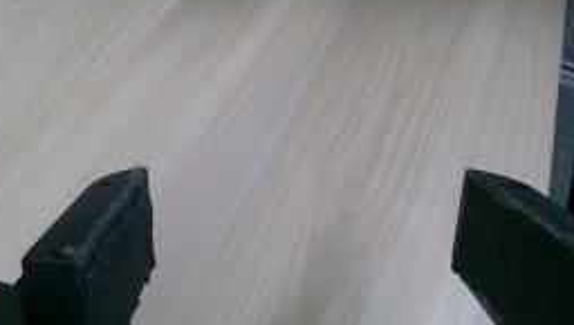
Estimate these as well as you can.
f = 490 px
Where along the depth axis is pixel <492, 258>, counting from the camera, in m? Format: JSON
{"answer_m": 0.091}
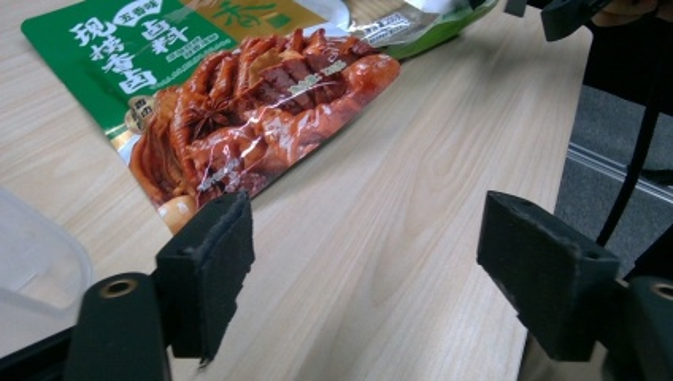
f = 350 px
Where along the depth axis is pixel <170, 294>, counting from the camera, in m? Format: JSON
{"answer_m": 0.066}
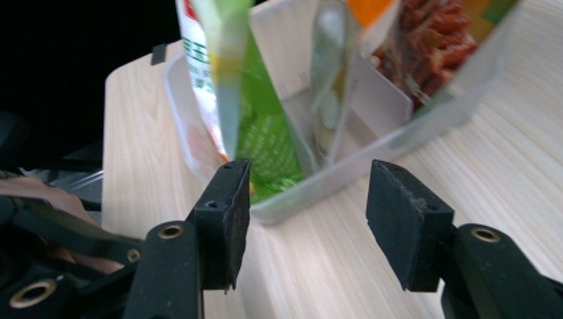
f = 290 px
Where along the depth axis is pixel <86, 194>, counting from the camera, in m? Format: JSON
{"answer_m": 1.168}
